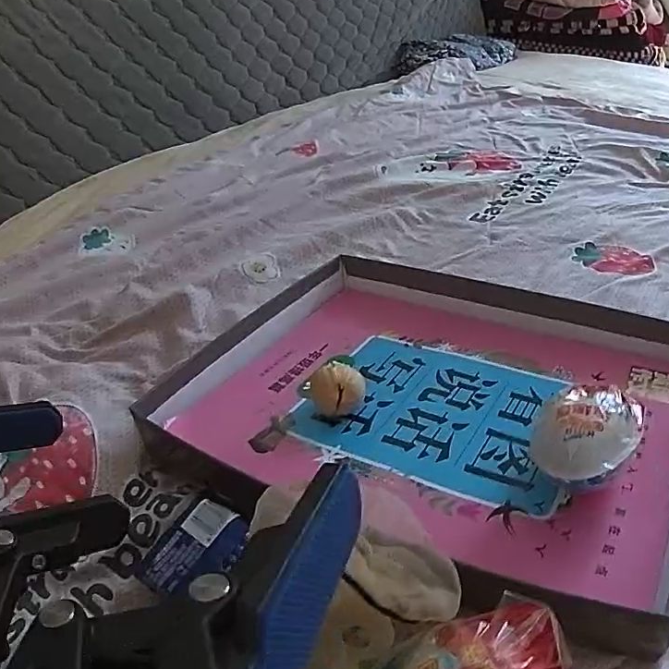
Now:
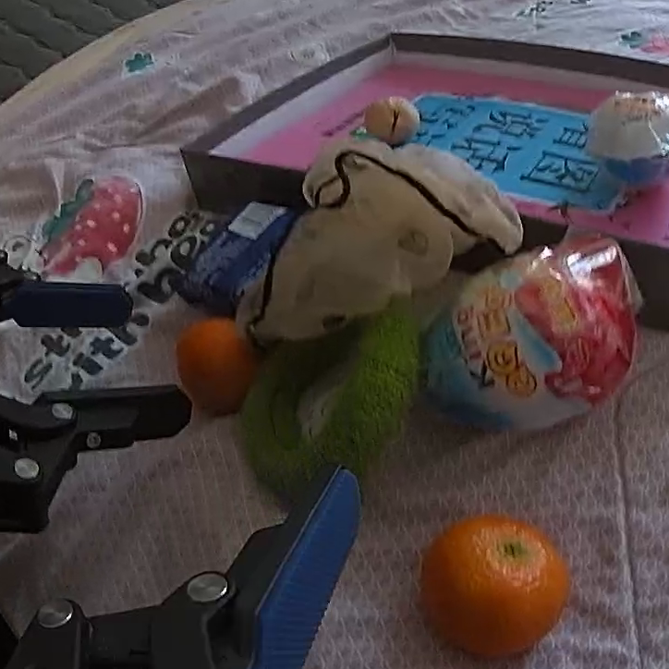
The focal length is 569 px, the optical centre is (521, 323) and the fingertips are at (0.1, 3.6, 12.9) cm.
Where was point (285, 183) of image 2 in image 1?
[235, 483]
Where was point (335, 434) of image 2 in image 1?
out of view
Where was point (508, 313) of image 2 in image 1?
out of view
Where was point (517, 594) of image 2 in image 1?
out of view
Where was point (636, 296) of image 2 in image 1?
[566, 658]
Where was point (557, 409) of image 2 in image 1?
out of view
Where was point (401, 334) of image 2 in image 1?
out of view
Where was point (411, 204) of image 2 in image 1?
[351, 602]
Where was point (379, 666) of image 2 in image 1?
out of view
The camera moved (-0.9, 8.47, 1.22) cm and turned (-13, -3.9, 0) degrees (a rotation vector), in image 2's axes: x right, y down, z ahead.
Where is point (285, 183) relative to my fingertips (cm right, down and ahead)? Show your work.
Match in image 1: (235, 483)
Lens distortion: too large to triangulate
Depth by eye ≈ 24.6 cm
Right of the camera ≈ -11.1 cm
Down from the camera ≈ -6.6 cm
From the fingertips = (right, down, depth) - fingertips = (-11.1, -6.6, 24.6) - (0.1, 3.6, 12.9) = (-11.2, -10.2, 11.7) cm
Between the fingers? no
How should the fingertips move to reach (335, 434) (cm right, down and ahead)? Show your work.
Match in image 1: out of view, so can't triangulate
Depth by eye ≈ 15.3 cm
Right of the camera ≈ -5.3 cm
Down from the camera ≈ 3.1 cm
From the fingertips = (right, down, depth) - fingertips = (-5.3, 3.1, 15.3) - (0.1, 3.6, 12.9) = (-5.4, -0.5, 2.4) cm
Between the fingers? no
